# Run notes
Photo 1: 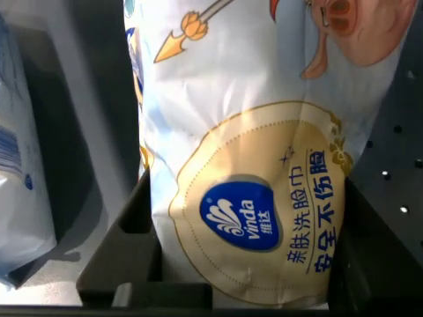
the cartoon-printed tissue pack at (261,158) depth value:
7cm
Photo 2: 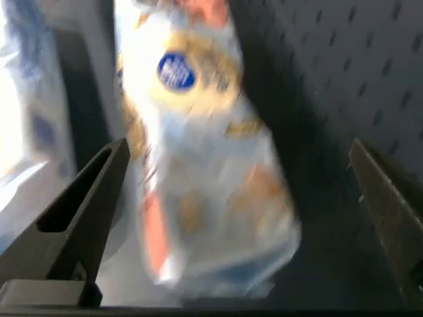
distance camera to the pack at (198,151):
15cm
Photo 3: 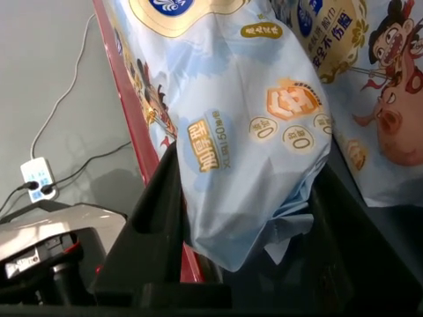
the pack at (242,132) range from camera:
10cm
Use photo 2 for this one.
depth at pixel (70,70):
27cm
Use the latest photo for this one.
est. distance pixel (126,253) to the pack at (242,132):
5cm
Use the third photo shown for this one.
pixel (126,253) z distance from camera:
7cm
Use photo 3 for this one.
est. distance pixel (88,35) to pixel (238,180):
158cm
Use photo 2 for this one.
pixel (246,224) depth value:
14cm
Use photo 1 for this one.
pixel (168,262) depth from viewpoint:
8cm
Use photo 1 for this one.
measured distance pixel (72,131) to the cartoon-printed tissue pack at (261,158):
22cm
